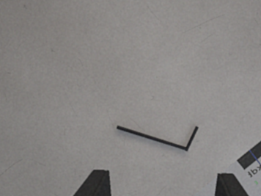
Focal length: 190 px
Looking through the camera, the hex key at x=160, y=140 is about six inches away.
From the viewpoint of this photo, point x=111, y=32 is five inches away.
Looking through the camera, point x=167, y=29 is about five inches away.
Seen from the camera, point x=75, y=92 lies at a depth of six inches.
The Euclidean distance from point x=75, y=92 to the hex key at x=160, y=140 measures three inches.
